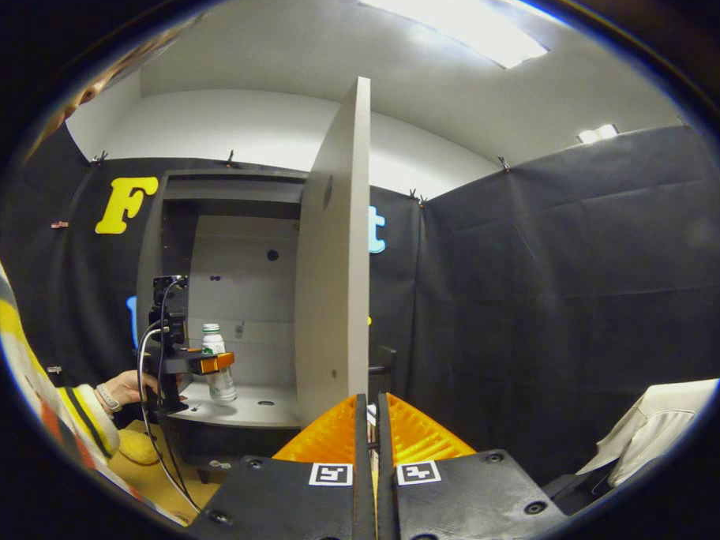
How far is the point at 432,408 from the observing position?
0.92 metres

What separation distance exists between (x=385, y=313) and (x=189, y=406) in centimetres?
86.5

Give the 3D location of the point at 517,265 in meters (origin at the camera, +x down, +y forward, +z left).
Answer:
(-0.023, 0.744, -0.536)

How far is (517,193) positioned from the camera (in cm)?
76.7

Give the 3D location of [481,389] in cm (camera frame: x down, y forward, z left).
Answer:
(49.6, 75.6, -44.5)

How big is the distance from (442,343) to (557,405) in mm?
569

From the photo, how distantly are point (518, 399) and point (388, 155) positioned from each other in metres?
1.55

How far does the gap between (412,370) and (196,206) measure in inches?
44.86

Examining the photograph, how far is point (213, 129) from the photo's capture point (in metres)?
1.06

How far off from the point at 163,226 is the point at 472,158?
6.915ft

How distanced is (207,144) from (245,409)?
1.40 meters

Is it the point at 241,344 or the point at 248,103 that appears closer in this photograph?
the point at 241,344

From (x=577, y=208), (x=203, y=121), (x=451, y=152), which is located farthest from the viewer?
(x=451, y=152)

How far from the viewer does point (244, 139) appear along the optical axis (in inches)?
43.45

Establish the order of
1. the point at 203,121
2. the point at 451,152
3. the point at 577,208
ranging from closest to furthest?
the point at 577,208 → the point at 203,121 → the point at 451,152

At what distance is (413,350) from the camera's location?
1103mm

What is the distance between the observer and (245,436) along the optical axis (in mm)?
555

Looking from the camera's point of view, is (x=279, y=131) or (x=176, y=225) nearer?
(x=176, y=225)

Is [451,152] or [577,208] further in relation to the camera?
[451,152]

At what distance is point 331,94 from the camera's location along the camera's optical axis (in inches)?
52.56

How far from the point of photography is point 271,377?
0.68 meters

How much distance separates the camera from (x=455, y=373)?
88.1 cm

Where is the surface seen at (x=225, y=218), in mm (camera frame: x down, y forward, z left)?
(-204, 762, 459)
